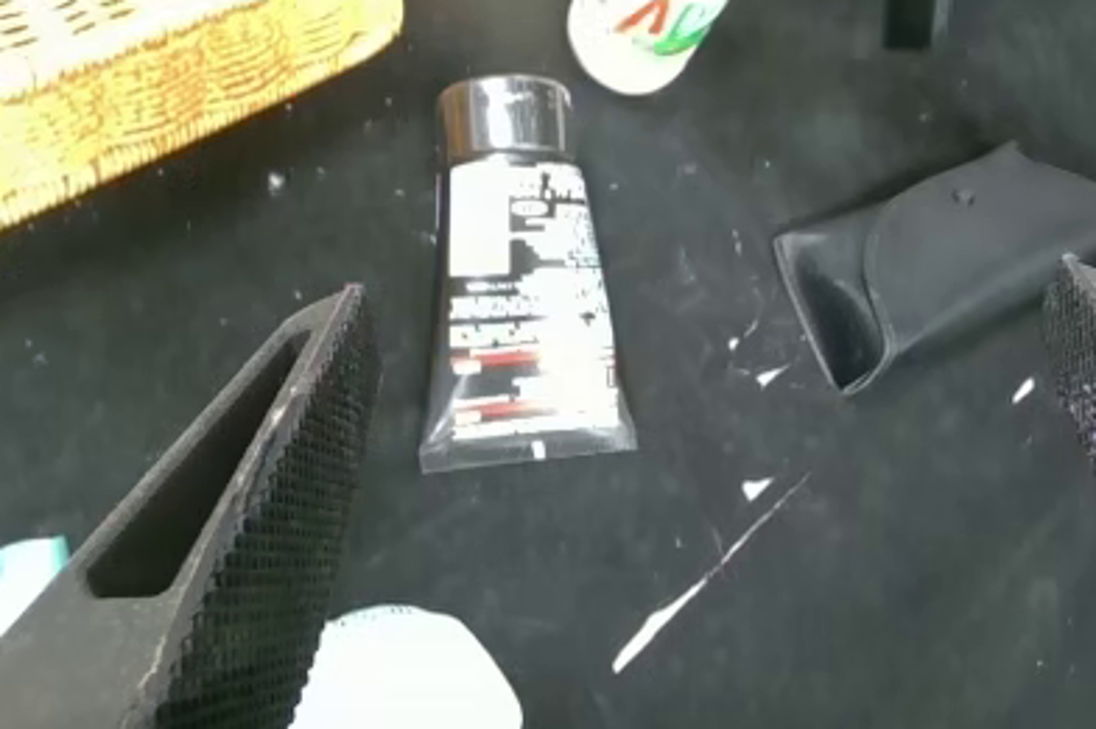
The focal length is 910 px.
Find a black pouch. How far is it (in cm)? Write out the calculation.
Pixel: (918, 266)
Opposite edges: (925, 182), (994, 320)
Apparent size = sqrt((994 - 925)^2 + (320 - 182)^2) = 154 px
True size: about 6.5 cm
Depth = focal length * true size / apparent size = 910 * 6.5 / 154 = 38.4 cm
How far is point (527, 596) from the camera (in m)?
0.291
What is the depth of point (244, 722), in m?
0.080
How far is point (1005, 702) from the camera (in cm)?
34.0
